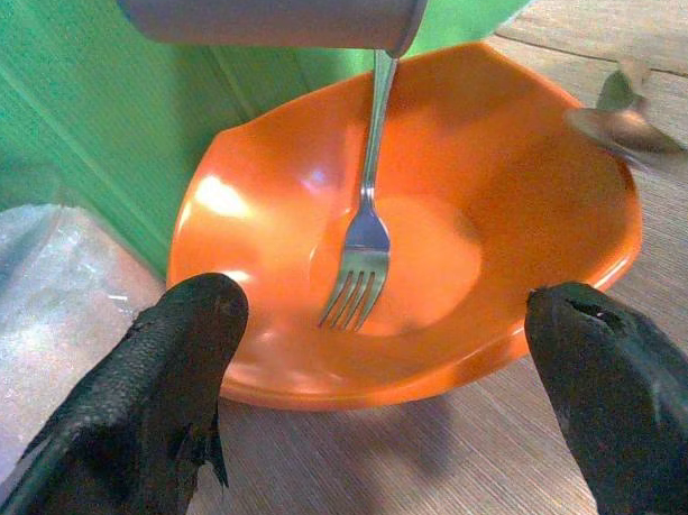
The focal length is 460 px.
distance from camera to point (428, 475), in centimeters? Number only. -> 17.5
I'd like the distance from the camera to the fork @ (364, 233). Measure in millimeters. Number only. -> 241
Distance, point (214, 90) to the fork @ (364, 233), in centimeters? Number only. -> 11.5
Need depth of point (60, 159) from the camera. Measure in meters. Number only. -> 0.226
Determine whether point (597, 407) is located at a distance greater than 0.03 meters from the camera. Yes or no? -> yes
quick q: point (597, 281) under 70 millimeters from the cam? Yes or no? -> no
